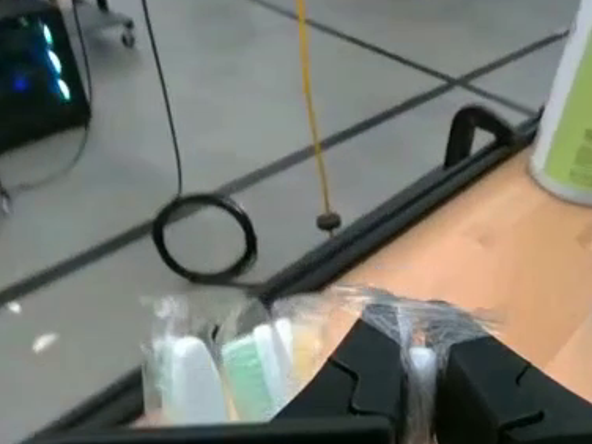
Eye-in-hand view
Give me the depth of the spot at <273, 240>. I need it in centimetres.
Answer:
Roughly 170.6 centimetres from the viewpoint.
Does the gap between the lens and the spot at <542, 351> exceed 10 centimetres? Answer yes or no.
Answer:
Yes
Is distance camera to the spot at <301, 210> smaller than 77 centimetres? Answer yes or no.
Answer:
No
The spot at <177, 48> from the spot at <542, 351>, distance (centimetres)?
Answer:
Around 294.3 centimetres.
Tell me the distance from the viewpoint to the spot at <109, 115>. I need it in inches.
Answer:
The spot at <109, 115> sits about 93.4 inches away.
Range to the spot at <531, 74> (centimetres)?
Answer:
268.4 centimetres, roughly.
